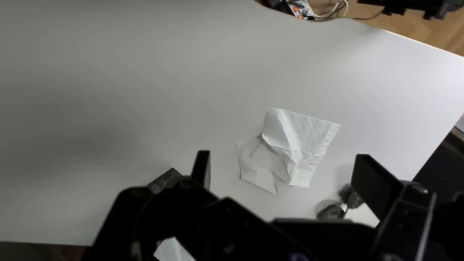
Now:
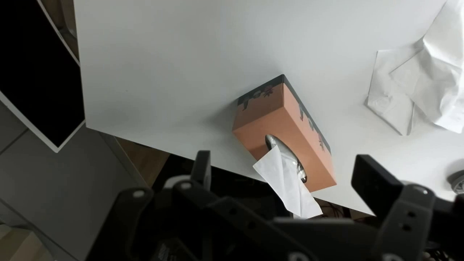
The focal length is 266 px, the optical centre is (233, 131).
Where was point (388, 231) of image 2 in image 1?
on the gripper
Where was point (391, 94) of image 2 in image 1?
[255, 169]
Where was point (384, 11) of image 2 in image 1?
[231, 120]
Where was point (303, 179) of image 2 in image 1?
hidden
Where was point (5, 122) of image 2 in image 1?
out of view
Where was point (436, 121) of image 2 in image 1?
[290, 183]
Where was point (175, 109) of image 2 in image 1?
[84, 209]
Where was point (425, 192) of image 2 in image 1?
on the gripper
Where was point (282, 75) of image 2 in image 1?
[172, 168]
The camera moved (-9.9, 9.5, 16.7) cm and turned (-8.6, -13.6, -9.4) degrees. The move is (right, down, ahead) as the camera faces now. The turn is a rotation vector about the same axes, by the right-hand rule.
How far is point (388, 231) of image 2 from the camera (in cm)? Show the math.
Match in image 1: it moves with the camera, so can't triangulate
Depth ≈ 8.2 cm
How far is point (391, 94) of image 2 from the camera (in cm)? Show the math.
Match in image 1: (255, 169)
Lens distortion: small
Without the rotation = (255, 169) rotated by (8.6, 13.6, 9.4) degrees = (317, 138)
Parallax in x = 317 − 391 = -74 px
Pixels from centre = 317 − 233 = 84 px
Depth = (focal length × move right − pixels from centre × move ahead) ÷ parallax = (266 × (-9.9) − 84 × 16.7) ÷ (-74) = (-2633.4 − 1402.8) ÷ (-74) = -4036.2 ÷ (-74) = 54.5 cm
